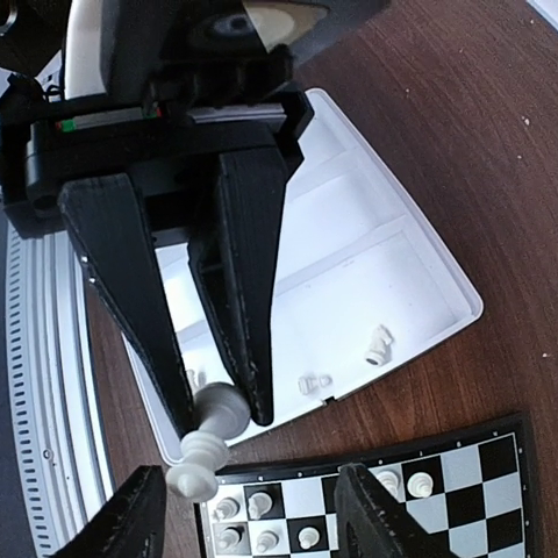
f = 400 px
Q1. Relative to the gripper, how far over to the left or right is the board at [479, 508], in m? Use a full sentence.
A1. The lateral move that lines the hand up with the board at [479, 508] is 0.180 m right.

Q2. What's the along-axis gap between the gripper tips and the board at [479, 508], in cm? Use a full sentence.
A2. Along the gripper's pointing direction, the board at [479, 508] lies ahead of the fingertips by 7.7 cm.

